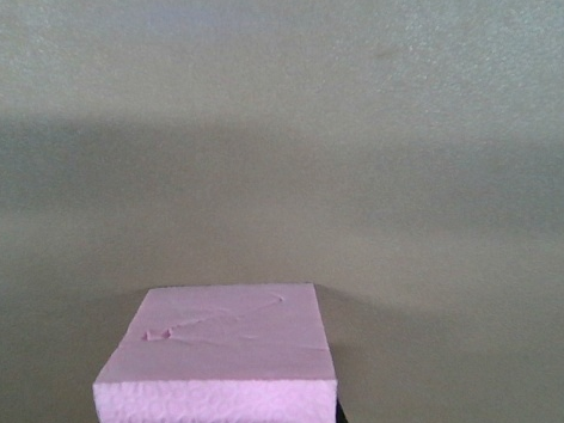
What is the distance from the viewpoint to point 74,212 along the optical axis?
16.5cm

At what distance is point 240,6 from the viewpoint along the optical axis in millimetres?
150

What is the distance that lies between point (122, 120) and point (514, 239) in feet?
0.474

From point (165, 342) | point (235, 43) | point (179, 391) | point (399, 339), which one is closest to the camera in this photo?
point (179, 391)

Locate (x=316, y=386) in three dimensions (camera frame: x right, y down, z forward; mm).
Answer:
(8, 42, 109)

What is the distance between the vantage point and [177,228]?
167mm

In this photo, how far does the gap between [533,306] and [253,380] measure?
12.0cm

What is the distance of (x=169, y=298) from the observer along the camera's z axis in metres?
0.162

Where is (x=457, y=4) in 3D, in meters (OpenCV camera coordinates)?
(0.055, -0.066, 0.151)

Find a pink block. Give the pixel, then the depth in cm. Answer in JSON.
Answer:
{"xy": [221, 359], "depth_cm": 11.8}

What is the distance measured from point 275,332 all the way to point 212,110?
3.03 inches

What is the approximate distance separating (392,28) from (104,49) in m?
0.095

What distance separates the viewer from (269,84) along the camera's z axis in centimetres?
15.6

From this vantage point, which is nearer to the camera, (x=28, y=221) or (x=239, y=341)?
(x=239, y=341)

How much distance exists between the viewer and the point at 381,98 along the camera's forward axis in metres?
0.157

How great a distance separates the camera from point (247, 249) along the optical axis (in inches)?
6.64

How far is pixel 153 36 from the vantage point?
0.152 m

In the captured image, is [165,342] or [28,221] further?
[28,221]
